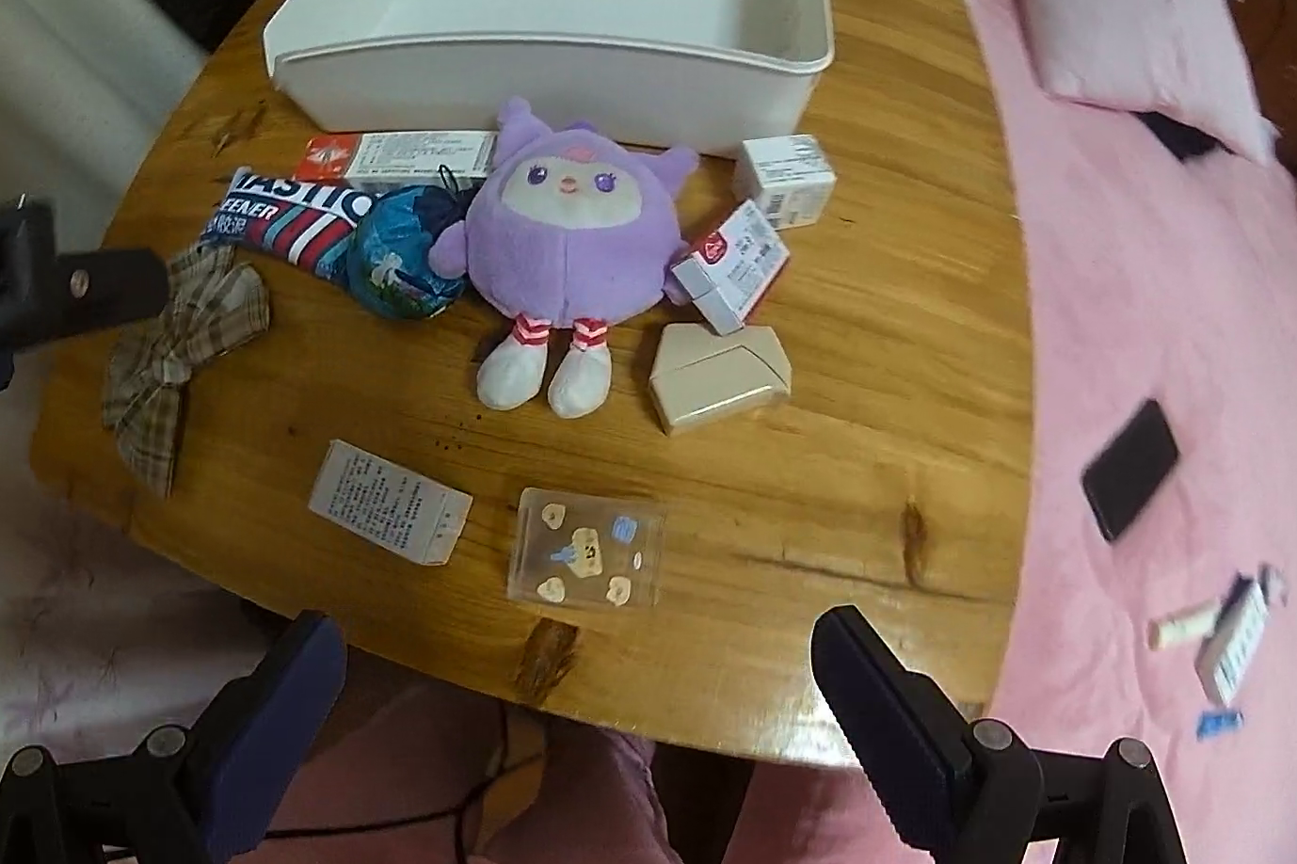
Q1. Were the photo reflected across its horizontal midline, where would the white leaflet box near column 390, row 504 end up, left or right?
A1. Left.

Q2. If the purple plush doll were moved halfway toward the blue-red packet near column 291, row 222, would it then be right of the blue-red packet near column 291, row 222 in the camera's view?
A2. Yes.

